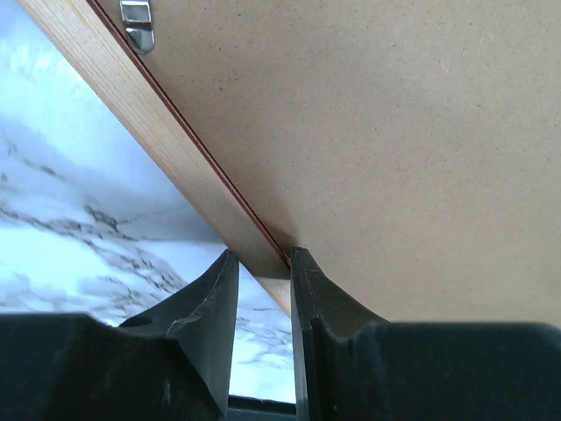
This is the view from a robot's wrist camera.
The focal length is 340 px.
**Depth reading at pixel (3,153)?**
120 millimeters

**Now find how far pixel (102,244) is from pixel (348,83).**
119 millimeters

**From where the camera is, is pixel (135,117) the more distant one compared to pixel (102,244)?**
No

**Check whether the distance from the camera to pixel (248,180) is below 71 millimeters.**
No

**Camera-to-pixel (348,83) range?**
123 millimeters

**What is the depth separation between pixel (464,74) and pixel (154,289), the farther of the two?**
37 millimeters

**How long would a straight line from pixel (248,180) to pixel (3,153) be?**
87 millimeters

